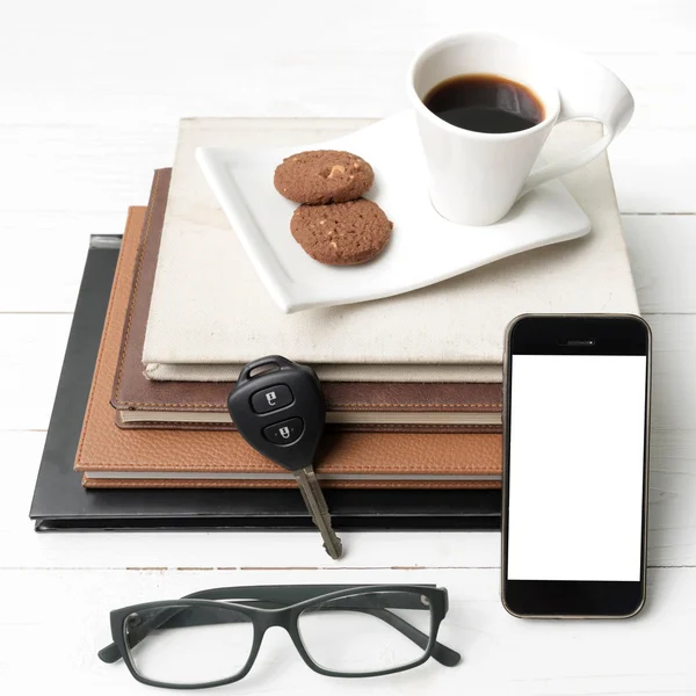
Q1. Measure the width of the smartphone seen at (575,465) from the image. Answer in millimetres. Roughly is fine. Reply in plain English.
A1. 59 millimetres

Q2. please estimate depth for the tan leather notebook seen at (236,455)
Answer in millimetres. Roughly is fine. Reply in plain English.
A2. Estimated at 677 millimetres.

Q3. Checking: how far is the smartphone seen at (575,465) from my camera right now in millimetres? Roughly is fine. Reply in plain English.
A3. The smartphone seen at (575,465) sits about 661 millimetres away.

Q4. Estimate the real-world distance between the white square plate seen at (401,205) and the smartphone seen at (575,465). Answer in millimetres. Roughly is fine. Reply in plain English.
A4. It's about 133 millimetres.

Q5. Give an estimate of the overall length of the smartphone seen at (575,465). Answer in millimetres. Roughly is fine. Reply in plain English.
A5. Best guess, 124 millimetres.

